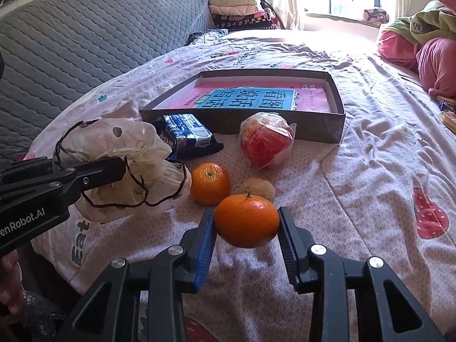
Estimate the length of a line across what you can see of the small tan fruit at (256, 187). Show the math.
Real size: about 2.8 cm
Edges: (242, 184), (275, 192)
Apparent size = sqrt((275 - 242)^2 + (192 - 184)^2) = 34 px
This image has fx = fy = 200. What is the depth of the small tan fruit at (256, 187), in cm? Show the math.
Depth = focal length * real size / apparent size = 200 * 2.8 / 34 = 16.5 cm
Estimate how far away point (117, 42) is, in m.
0.664
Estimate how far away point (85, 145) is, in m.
0.099
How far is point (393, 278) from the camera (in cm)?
5.0
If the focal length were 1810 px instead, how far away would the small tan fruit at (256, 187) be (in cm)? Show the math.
Depth = focal length * real size / apparent size = 1810 * 2.8 / 34 = 149.1 cm
